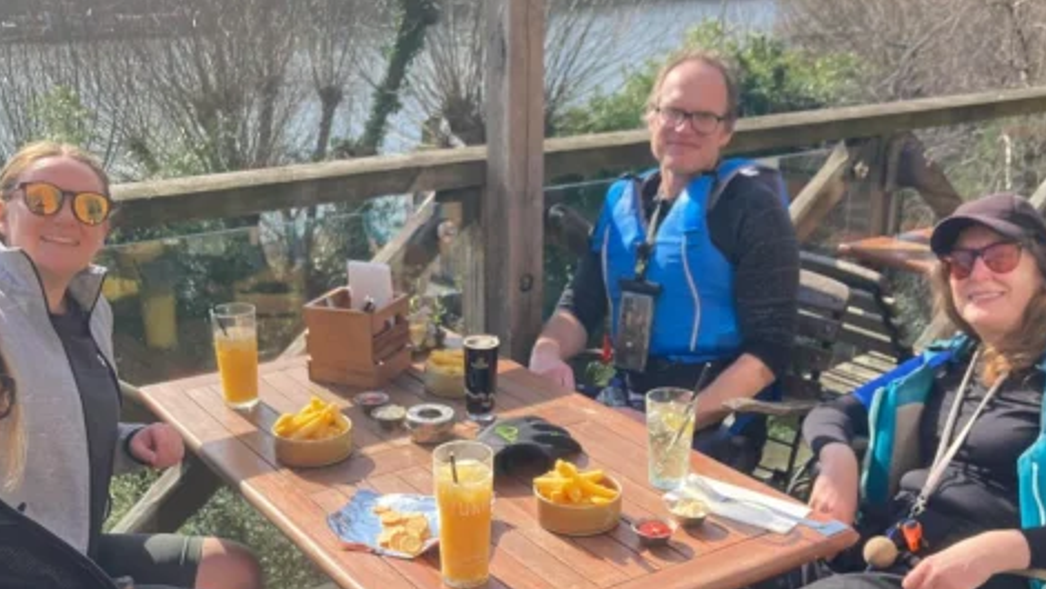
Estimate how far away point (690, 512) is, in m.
1.77
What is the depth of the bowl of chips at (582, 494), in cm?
176.0
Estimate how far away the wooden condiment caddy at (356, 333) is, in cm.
241.6
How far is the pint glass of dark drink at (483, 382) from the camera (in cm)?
222.7
